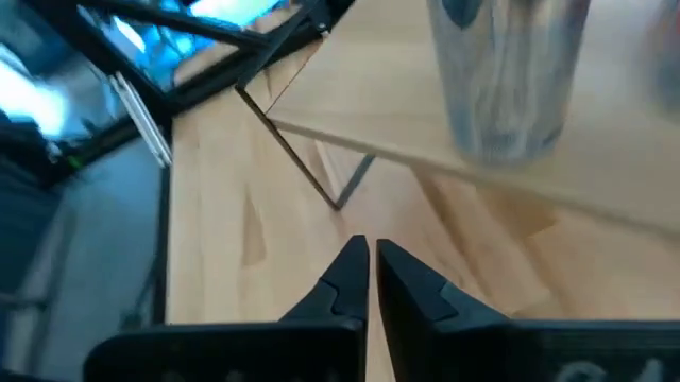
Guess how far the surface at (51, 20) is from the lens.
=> ~18.1 inches
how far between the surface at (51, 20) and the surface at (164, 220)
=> ~12.1 inches
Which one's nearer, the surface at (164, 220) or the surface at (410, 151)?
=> the surface at (410, 151)
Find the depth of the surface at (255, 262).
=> ~15.0 inches
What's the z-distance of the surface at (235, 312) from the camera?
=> ~14.0 inches
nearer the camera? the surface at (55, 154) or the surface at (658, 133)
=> the surface at (658, 133)
